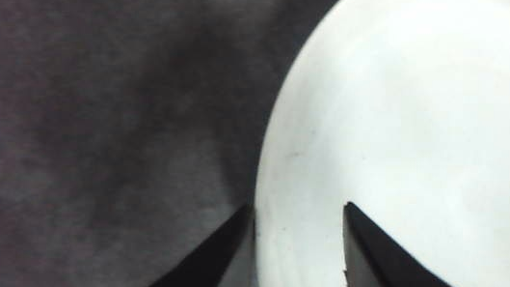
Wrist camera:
The side-to-side move that centers the gripper on the white plate seen at (438, 130) is 5.6 cm right.
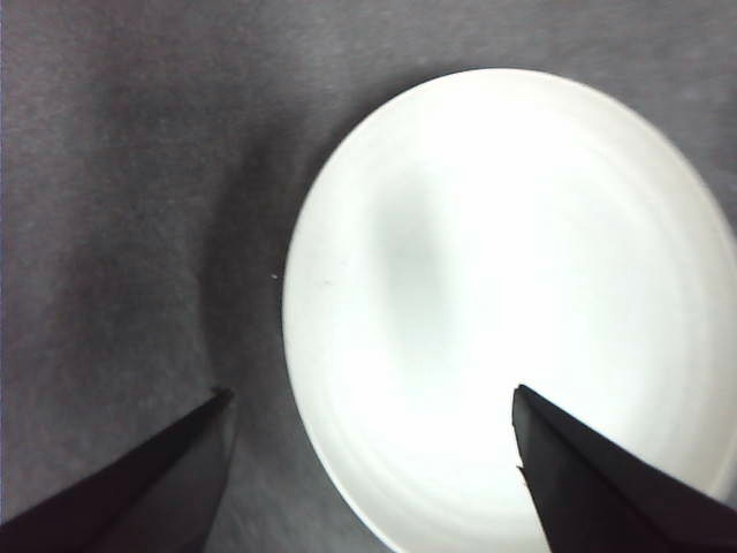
The side-to-side move that centers the gripper on the white plate seen at (507, 311) is 5.6 cm right.
